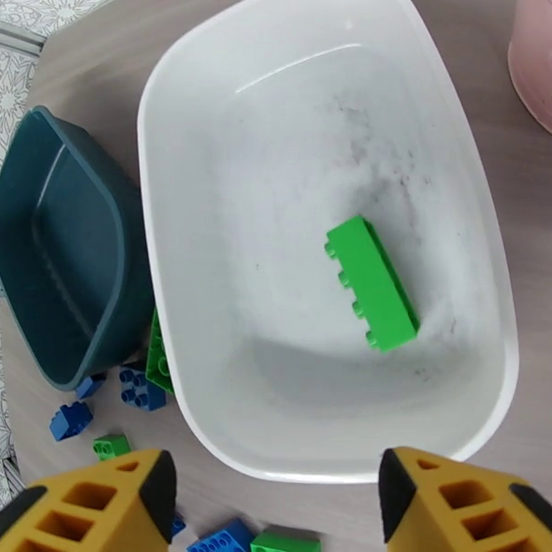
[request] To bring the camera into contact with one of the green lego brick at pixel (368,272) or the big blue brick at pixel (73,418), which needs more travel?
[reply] The big blue brick
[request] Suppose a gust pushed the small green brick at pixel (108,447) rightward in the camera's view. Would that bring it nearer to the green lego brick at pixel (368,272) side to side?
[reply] Yes
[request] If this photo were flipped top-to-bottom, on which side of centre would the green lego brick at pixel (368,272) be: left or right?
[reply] Right
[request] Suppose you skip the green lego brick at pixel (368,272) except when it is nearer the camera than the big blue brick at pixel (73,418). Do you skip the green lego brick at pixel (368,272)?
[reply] No
